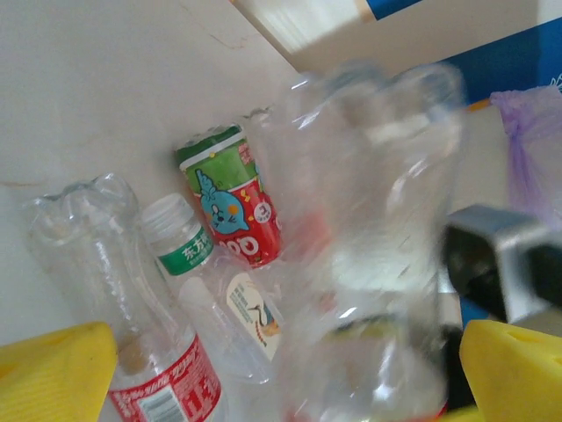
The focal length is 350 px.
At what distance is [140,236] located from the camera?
0.20 meters

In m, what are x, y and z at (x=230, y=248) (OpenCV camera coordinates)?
(-0.044, 0.033, 0.302)

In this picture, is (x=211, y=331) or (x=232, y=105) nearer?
(x=211, y=331)

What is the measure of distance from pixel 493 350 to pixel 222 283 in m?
0.20

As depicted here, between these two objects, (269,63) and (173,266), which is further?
(269,63)

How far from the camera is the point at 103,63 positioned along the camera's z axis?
0.26 metres

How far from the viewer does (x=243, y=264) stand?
27.4cm

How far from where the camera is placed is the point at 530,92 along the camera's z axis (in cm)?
38.4

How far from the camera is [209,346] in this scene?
0.946 ft

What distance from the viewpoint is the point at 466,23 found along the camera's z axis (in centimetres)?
45.4

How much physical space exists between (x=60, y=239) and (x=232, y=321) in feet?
0.41

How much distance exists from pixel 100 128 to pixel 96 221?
95 mm

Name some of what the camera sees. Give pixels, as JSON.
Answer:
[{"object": "blurred clear bottle", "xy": [373, 229]}]

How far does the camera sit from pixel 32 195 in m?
0.21

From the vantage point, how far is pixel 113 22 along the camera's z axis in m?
0.27

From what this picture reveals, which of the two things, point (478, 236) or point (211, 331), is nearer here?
point (478, 236)

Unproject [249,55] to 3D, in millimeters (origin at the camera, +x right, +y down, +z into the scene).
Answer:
(-39, -190, 422)

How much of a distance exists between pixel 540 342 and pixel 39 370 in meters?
0.10
